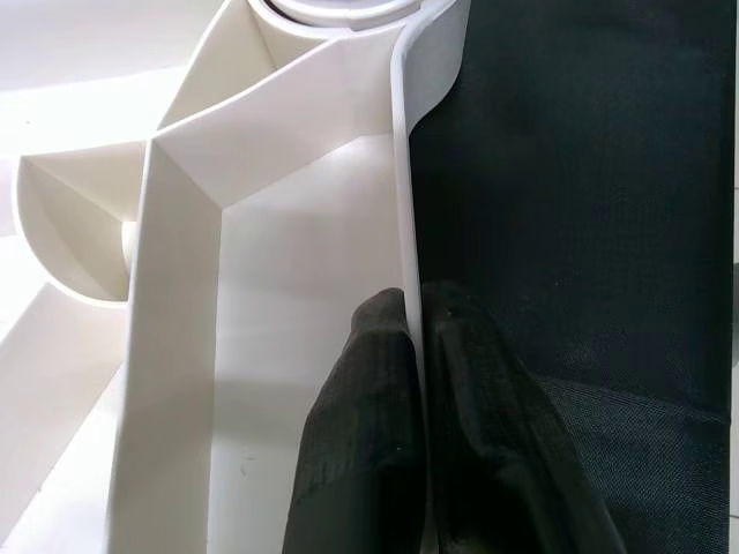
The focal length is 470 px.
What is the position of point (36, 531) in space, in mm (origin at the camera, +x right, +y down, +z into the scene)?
(-76, 58, 106)

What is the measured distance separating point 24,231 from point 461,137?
0.098 meters

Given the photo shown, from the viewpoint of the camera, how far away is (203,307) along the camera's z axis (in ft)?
0.356

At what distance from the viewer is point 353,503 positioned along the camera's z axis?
4.1 cm

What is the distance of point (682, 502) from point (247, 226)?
0.108m

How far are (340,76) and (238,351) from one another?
65 millimetres

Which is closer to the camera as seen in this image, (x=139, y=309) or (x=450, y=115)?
(x=139, y=309)

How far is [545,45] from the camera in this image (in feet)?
0.381

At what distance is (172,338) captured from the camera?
9.3 centimetres

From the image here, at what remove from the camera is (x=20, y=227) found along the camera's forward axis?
95 mm

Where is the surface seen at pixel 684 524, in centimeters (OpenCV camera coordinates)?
(5.3, 4.2, 7.9)

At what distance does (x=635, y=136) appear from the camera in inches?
4.15

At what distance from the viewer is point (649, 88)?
108mm

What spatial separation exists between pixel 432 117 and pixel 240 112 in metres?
0.047

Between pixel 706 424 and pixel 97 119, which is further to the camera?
pixel 97 119

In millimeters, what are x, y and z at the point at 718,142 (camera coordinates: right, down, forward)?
(75, -29, 101)

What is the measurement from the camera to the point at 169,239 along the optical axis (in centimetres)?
9.8

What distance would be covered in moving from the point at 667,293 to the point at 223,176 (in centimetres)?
10.1

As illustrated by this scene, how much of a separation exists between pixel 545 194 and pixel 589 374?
4.0 centimetres

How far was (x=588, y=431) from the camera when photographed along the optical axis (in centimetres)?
8.7
